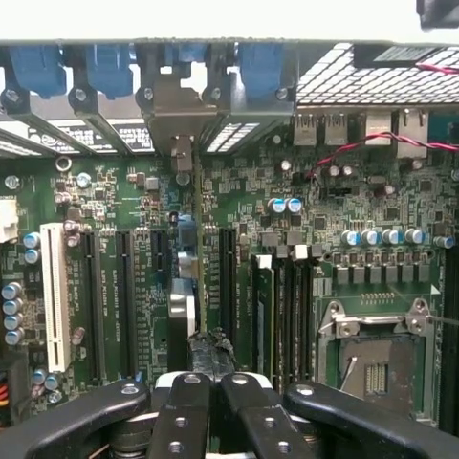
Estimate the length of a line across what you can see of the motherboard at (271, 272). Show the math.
Actual size: about 27.4 cm
Opposite edges: (3, 265), (443, 277)
Size in the image = sqrt((443 - 3)^2 + (277 - 265)^2) = 440 px
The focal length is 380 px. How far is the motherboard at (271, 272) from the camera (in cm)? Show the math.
Depth = focal length * actual size / size in the image = 380 * 27.4 / 440 = 23.7 cm
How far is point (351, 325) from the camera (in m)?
0.232
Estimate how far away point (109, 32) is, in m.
0.073
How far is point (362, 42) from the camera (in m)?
0.077
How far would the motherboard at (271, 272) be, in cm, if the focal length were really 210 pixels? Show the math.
Depth = focal length * actual size / size in the image = 210 * 27.4 / 440 = 13.1 cm
